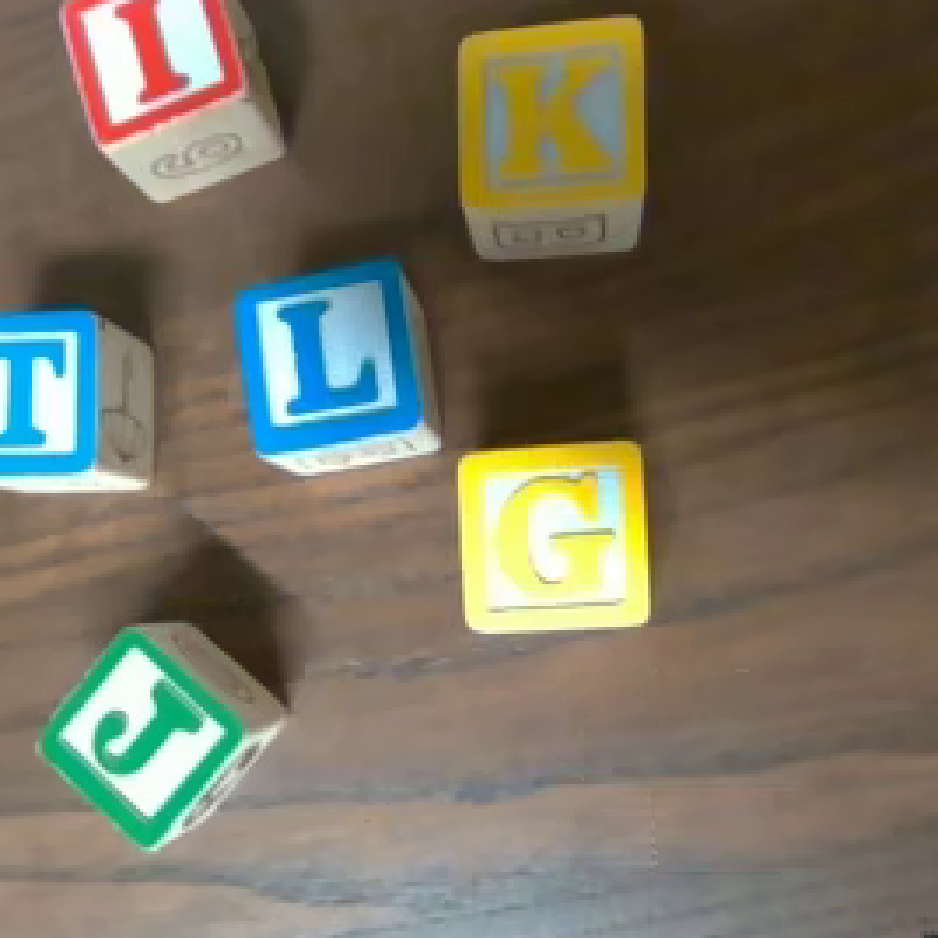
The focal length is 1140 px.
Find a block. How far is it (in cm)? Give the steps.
Location: (547, 75)
Opposite edges: (463, 143), (645, 137)
Apparent span = √((645 - 463)² + (143 - 137)²) = 182 px
Actual span ≈ 2.9 cm
Depth = focal length · actual span / apparent span = 1140 · 2.9 / 182 = 18.2 cm
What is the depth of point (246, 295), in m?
0.20
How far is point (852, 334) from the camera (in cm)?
20.4
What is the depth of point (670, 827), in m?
0.21
